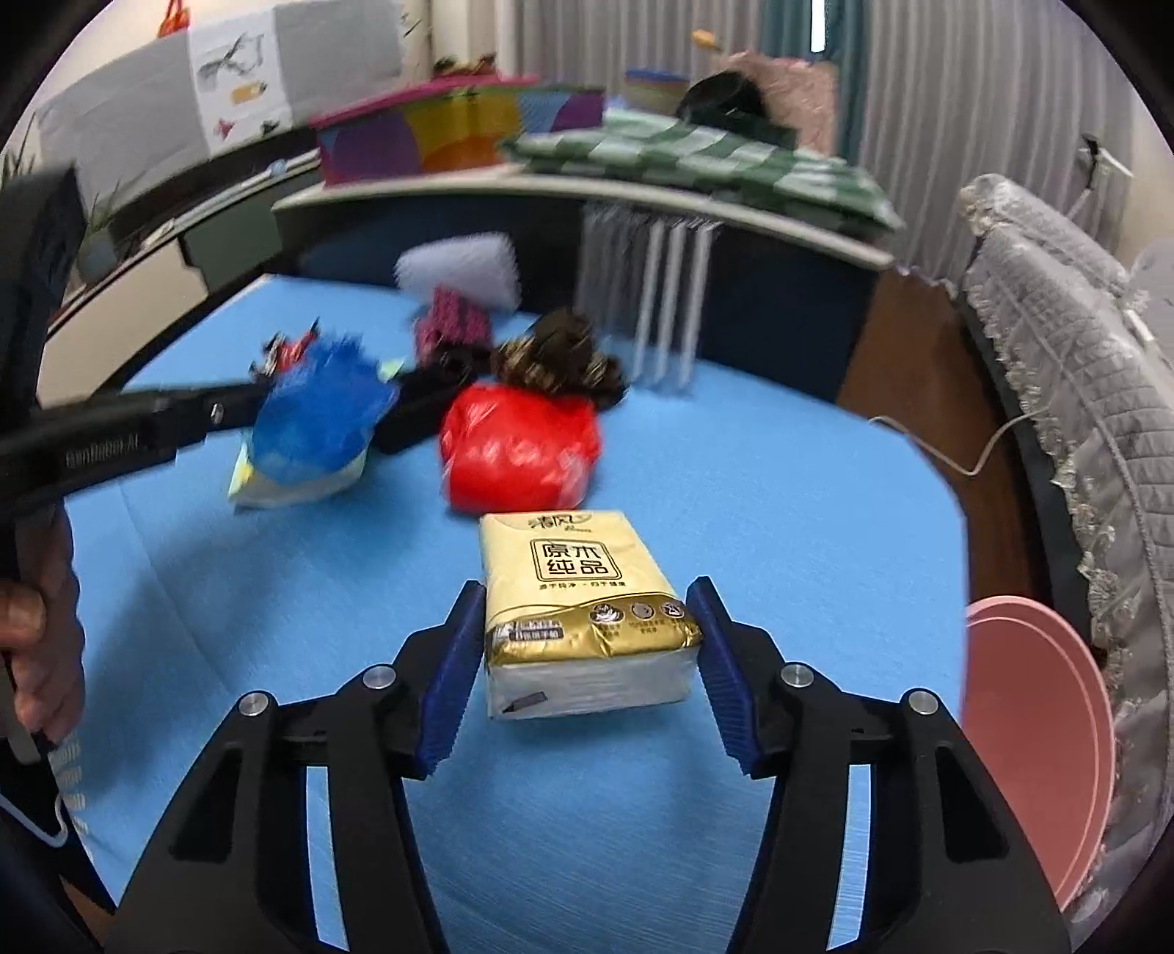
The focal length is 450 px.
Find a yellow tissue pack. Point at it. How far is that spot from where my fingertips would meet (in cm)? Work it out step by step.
Where the fingertips would meet: pixel (590, 606), depth ≈ 12.9 cm
Yellow tissue pack: pixel (580, 599), depth ≈ 11.0 cm
Forward = object depth − fingertip depth = 11.0 − 12.9 = -1.9 cm
Right of the fingertips ≈ -0.3 cm
Down from the fingertips ≈ -0.7 cm
Distance = √(forward² + right² + down²) = √((-1.9)² + (-0.3)² + (-0.7)²) = 2.0 cm
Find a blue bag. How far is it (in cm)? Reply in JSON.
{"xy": [323, 419], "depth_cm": 13.0}
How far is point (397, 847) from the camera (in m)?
0.040
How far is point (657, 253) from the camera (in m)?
0.221
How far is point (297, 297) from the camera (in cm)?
37.1
